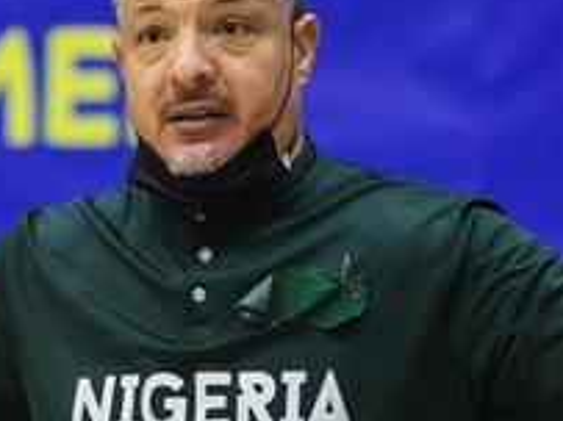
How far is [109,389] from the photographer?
641cm

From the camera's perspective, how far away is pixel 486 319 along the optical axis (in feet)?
20.8

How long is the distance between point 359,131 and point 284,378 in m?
2.95

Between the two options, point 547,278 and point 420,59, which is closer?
point 547,278

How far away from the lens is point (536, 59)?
9.16 metres

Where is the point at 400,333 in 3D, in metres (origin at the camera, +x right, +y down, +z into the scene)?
(0.13, 0.14, 6.34)

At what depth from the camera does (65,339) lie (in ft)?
21.6

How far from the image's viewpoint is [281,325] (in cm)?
637

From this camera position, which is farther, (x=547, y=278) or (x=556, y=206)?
(x=556, y=206)

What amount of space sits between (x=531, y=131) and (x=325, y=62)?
1.25 feet

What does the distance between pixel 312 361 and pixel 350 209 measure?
0.35m

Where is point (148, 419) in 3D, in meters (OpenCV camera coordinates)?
(-0.15, 0.23, 6.34)

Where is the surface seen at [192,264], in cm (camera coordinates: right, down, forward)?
(-10, 6, 657)

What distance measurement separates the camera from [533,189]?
29.9ft

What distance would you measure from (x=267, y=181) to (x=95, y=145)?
2.86 meters

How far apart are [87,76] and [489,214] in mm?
2961

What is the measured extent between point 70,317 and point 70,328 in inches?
0.6

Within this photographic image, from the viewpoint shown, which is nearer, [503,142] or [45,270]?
[45,270]

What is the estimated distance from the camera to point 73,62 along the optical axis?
9.47 meters

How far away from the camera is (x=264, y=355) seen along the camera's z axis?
6350mm

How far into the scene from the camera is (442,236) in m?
6.46
